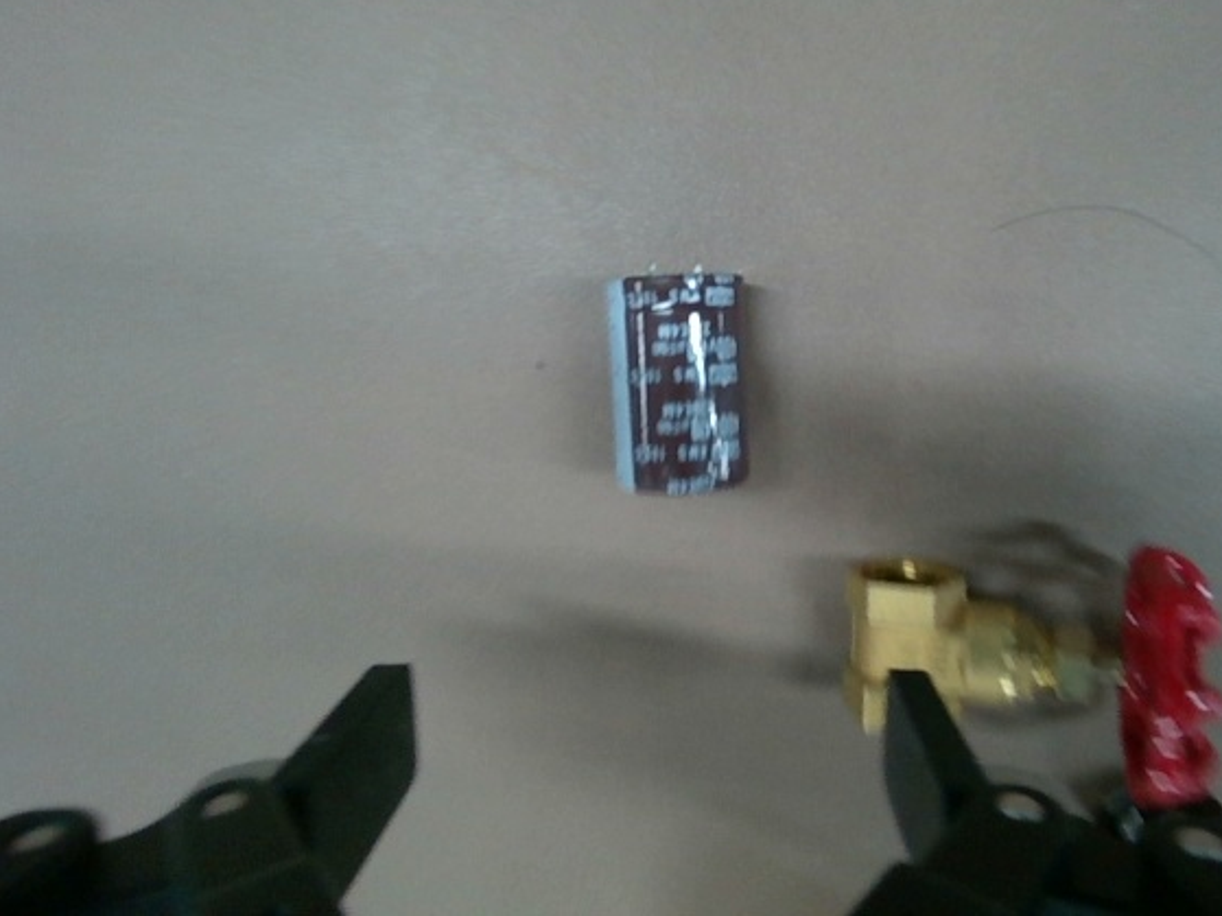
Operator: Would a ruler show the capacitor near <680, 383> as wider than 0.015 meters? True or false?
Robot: True
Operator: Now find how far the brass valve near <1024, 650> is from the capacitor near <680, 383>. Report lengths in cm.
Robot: Roughly 9.2 centimeters
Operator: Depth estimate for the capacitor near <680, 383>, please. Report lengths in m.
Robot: Roughly 0.180 meters
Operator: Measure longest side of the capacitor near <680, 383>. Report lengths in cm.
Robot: Roughly 4.6 centimeters
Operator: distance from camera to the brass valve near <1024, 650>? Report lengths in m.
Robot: Roughly 0.179 meters
